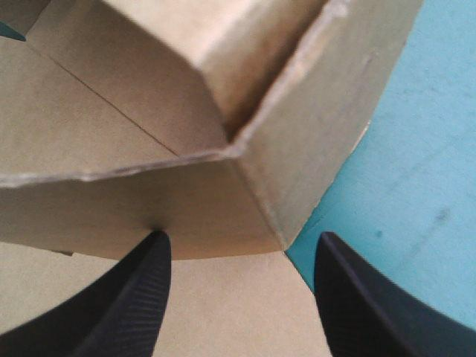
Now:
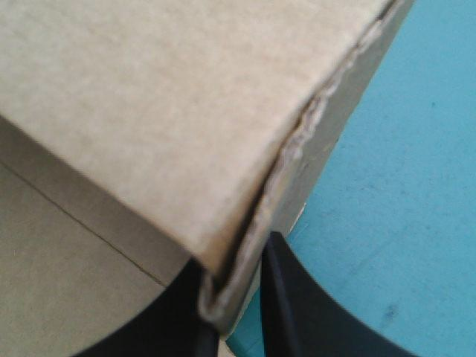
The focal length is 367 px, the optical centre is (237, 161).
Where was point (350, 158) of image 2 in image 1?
[411, 59]
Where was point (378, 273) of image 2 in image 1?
[431, 177]
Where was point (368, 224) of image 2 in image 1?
[425, 128]
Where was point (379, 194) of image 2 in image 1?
[440, 97]
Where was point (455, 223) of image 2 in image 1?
out of view
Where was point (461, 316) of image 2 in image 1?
out of view
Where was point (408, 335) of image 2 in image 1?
[460, 237]
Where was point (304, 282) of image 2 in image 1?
on the gripper
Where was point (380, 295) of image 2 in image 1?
[432, 199]
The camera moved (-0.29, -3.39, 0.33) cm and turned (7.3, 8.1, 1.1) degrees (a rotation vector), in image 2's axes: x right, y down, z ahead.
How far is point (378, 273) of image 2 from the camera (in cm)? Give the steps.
Same point in image 1: (431, 177)
Lens distortion: small
Without the rotation = (431, 177) rotated by (-7.3, -8.1, -1.1) degrees = (371, 219)
Disparity in y = 219 − 273 = -54 px
Pixels from centre = 219 − 161 = 58 px
Depth = (focal length × move down − pixels from centre × move ahead) / disparity = (367 × (-3.39) − 58 × 0.33) / (-54) = (-1244.13 − 19.14) / (-54) = -1263.27 / (-54) = 23.4 cm
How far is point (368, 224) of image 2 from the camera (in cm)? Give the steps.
Same point in image 1: (425, 128)
Lens distortion: small
Without the rotation = (425, 128) rotated by (-7.3, -8.1, -1.1) degrees = (363, 173)
Disparity in y = 173 − 224 = -51 px
Pixels from centre = 173 − 161 = 12 px
Depth = (focal length × move down − pixels from centre × move ahead) / disparity = (367 × (-3.39) − 12 × 0.33) / (-51) = (-1244.13 − 3.96) / (-51) = -1248.09 / (-51) = 24.5 cm
